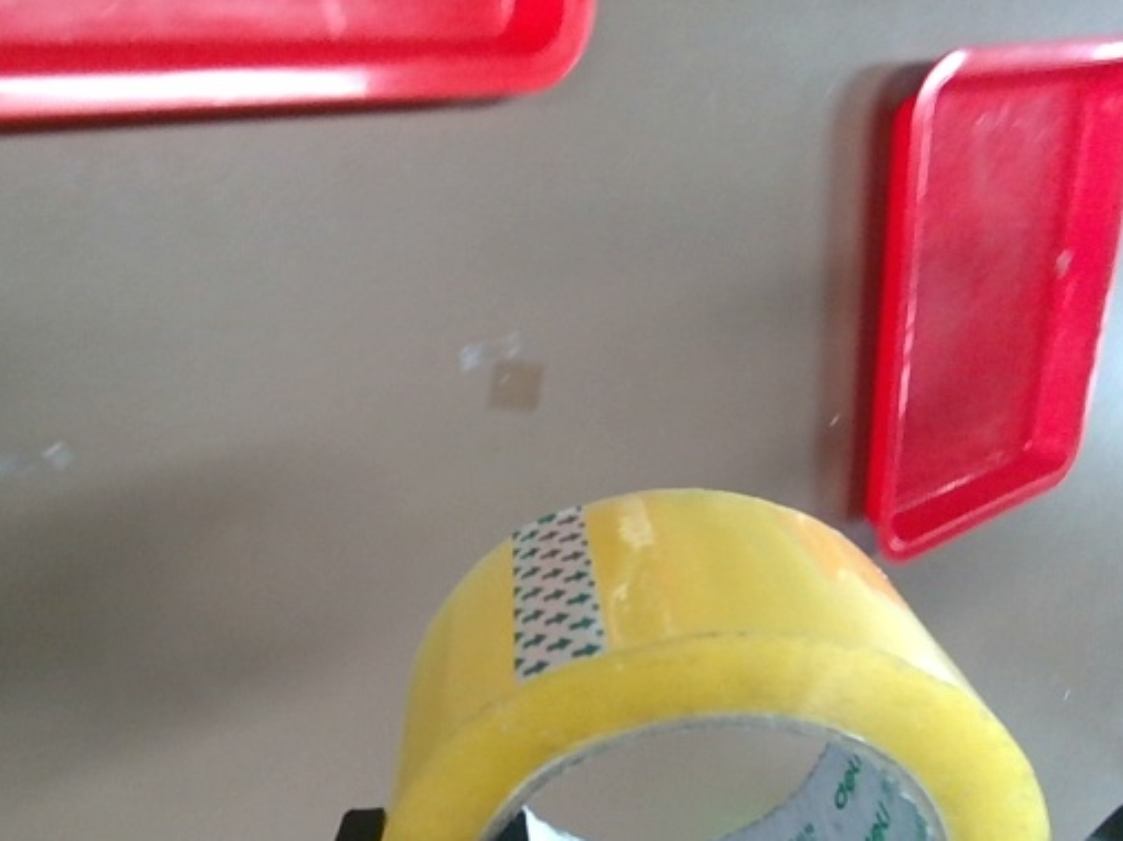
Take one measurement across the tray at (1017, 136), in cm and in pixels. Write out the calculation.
Physical size ≈ 34.2 cm
Opposite edges: (990, 518), (1027, 45)
Size in pixels = √((1027 − 990)² + (518 − 45)²) = 474 px
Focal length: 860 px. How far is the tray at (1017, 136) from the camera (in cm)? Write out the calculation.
Distance = focal length × physical size / size in pixels = 860 × 34.2 / 474 = 62.1 cm
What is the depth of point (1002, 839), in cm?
13.7
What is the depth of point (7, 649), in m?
0.355
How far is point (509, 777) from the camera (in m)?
0.131
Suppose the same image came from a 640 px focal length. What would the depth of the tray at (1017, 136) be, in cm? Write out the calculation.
Distance = focal length × physical size / size in pixels = 640 × 34.2 / 474 = 46.2 cm
